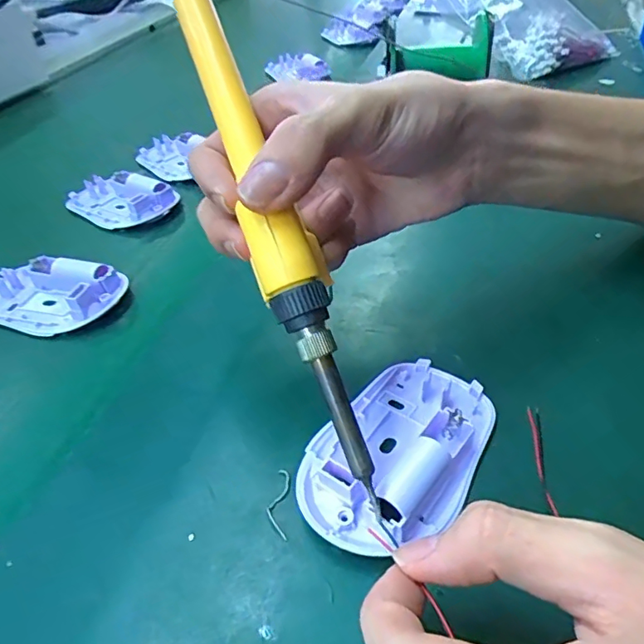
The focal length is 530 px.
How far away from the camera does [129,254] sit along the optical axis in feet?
1.172

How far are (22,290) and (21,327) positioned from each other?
1.42 inches

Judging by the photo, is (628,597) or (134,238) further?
(134,238)

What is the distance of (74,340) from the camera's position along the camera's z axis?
0.956ft

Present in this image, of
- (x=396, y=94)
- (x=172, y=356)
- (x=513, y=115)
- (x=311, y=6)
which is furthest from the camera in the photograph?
(x=311, y=6)

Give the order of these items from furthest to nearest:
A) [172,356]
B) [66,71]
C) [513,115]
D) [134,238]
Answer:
[66,71] > [134,238] > [172,356] > [513,115]

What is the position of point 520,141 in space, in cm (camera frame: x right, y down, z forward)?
(8.7, -7.9, 23.2)

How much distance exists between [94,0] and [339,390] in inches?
33.93

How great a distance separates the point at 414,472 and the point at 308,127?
126mm

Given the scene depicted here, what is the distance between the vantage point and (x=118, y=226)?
37.9 cm

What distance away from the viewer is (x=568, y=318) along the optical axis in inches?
12.15

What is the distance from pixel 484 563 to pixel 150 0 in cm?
100.5

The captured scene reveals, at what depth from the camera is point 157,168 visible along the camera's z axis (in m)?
0.437

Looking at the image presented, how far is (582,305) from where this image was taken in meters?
0.310

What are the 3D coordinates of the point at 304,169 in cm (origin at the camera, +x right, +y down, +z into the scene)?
(-0.6, -4.9, 17.0)

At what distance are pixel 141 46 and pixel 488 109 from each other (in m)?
0.704

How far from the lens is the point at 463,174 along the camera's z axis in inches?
9.01

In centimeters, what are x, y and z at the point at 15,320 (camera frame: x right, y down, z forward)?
(-17.6, -0.1, 30.3)

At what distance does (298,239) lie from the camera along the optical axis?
17.4cm

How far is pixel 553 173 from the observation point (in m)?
0.247

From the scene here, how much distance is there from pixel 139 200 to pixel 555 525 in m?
0.333

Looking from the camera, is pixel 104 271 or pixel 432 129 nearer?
pixel 432 129

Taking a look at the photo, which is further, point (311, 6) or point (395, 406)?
point (311, 6)
